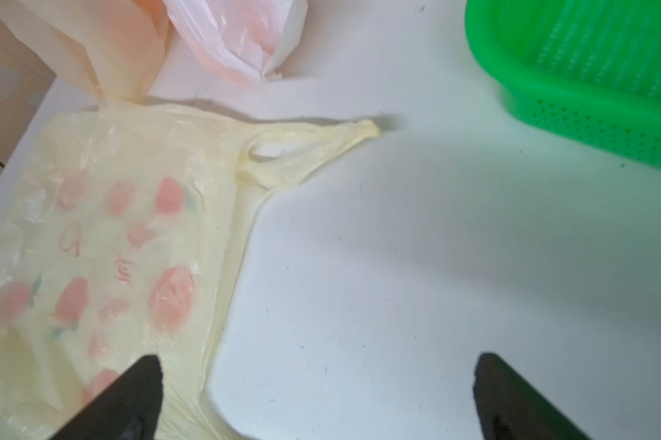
[request] displacement to the green basket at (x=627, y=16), fingertip origin, gripper axes
Answer in a sentence.
[reply] Using the gripper's own axes, the move from the fingertips to the green basket is 0.271 m to the right, 0.078 m up and 0.265 m forward.
[request] Exercise: find the lateral displacement from the fingertips to the pale yellow plastic bag at (x=106, y=281). Answer in a sentence.
[reply] The lateral offset of the pale yellow plastic bag at (x=106, y=281) from the gripper fingertips is 0.227 m to the left.
[request] Looking down the gripper's axis, how far ahead of the tips is the pale yellow plastic bag at (x=106, y=281)? Answer in a sentence.
[reply] Looking down the gripper's axis, the fingertips are behind the pale yellow plastic bag at (x=106, y=281) by 0.219 m.
